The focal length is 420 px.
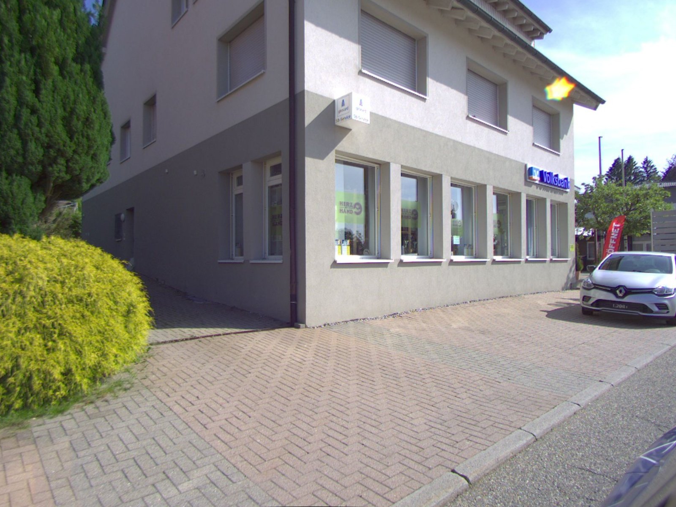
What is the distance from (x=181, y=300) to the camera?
9.61m

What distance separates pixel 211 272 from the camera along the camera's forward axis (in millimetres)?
9735

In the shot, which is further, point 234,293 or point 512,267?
point 512,267

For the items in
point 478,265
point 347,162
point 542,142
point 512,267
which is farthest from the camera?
point 542,142

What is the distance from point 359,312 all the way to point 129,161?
426 inches

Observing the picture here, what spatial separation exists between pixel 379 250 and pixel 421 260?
1.10 metres

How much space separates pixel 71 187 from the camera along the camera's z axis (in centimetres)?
553

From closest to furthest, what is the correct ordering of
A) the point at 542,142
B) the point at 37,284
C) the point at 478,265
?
the point at 37,284, the point at 478,265, the point at 542,142

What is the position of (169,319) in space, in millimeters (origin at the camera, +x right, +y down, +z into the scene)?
(-2960, 1118, 7212)

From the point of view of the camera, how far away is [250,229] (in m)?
8.47

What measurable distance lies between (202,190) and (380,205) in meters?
4.37

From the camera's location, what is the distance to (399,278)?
8.85 metres

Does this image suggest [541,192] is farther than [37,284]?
Yes

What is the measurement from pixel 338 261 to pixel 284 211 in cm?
132

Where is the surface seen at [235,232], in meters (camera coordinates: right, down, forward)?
(-2.39, -0.47, 9.67)

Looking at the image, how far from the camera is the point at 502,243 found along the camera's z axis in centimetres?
1347

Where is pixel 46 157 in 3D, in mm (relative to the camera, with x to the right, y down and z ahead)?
(-3607, -1142, 4996)

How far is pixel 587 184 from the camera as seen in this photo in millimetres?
19704

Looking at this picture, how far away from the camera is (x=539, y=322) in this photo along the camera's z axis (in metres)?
8.36

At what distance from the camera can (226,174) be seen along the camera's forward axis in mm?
9559

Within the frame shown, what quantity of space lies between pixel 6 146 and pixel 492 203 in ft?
34.7

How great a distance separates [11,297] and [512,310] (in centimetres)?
921
